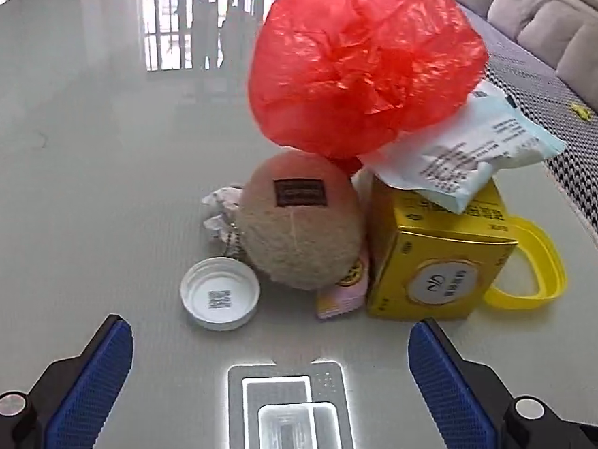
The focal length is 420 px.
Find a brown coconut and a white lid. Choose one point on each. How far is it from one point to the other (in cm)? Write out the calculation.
Brown coconut: pixel (302, 225), depth ≈ 20.5 cm
White lid: pixel (221, 293), depth ≈ 21.6 cm
Gap across the image ≈ 5.5 cm
Depth gap = 21.6 − 20.5 = 1.1 cm
Total distance = √(gap across the image² + depth gap²) = √(5.5² + 1.1²) = 5.6 cm
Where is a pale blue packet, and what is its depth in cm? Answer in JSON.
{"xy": [469, 150], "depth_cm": 18.8}
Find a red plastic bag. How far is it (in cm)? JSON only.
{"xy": [364, 62], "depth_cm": 16.7}
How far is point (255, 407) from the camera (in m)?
0.18
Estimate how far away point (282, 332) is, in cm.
21.0
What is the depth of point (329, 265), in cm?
20.4
